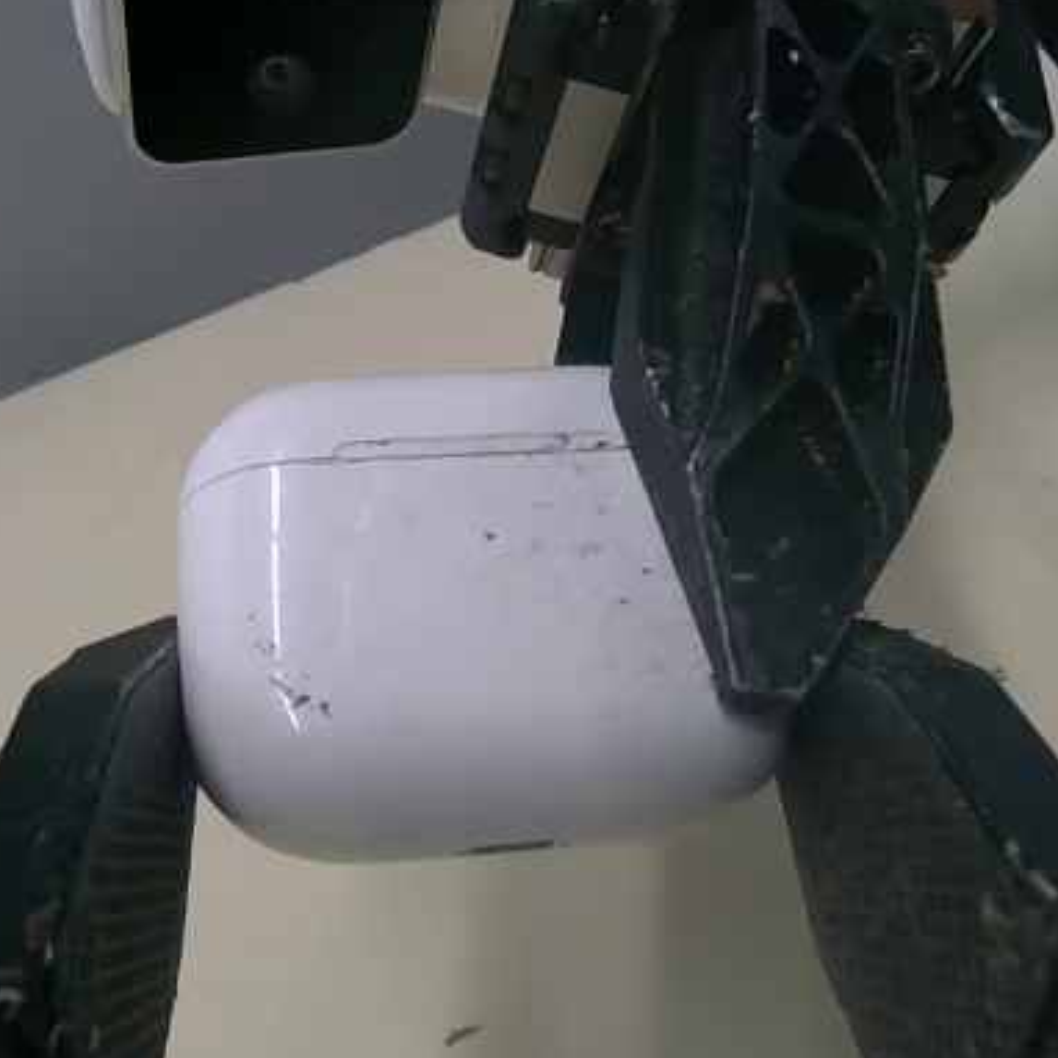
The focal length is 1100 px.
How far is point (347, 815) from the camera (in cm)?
8.5
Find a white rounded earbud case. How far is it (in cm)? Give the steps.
Pixel: (444, 657)
Edge pixels: (182, 632), (682, 599)
Size in pixels = sqrt((682 - 182)^2 + (632 - 599)^2) = 501 px
Actual size: about 4.0 cm
Distance = focal length * actual size / size in pixels = 1100 * 4.0 / 501 = 8.8 cm
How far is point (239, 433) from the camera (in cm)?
9.7
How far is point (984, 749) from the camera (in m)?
0.069
